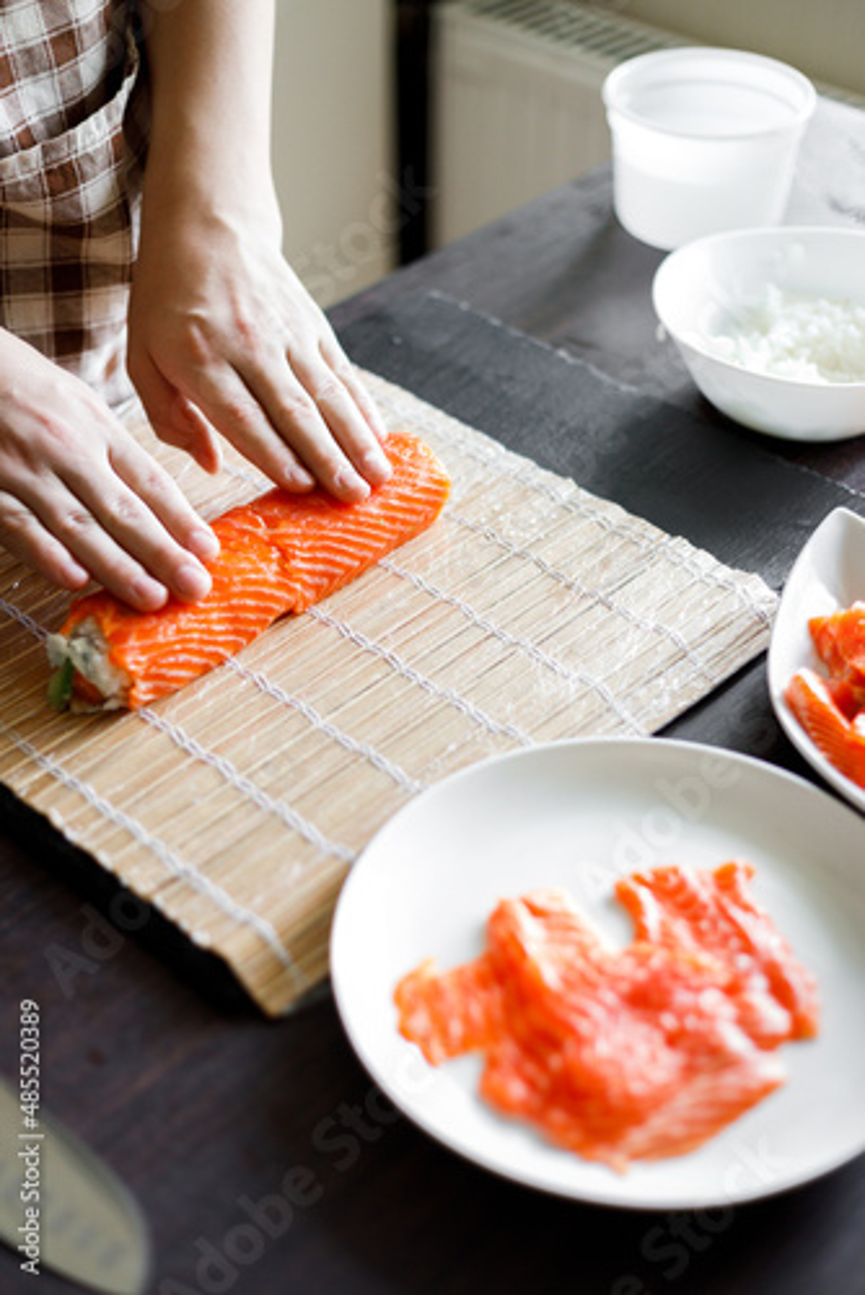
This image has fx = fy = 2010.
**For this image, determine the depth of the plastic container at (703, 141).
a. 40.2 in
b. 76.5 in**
a. 40.2 in

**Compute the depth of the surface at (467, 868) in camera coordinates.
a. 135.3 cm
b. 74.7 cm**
b. 74.7 cm

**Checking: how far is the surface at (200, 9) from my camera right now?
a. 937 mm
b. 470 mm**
a. 937 mm

